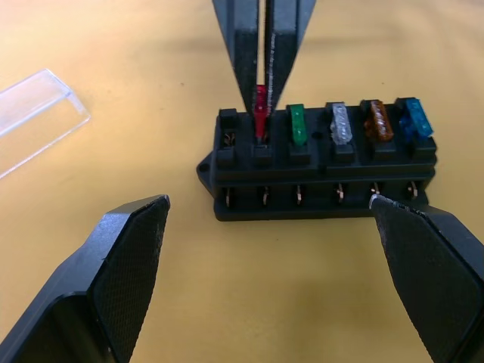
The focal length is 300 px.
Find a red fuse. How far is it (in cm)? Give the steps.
Location: (261, 113)
Opposite edges: (260, 85), (260, 138)
Size in the image = 138 - 85 = 53 px
Real size: about 2.2 cm
Distance = focal length * real size / size in the image = 300 * 2.2 / 53 = 12.5 cm
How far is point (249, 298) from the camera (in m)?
0.127
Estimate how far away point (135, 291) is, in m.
0.073
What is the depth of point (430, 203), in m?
0.144
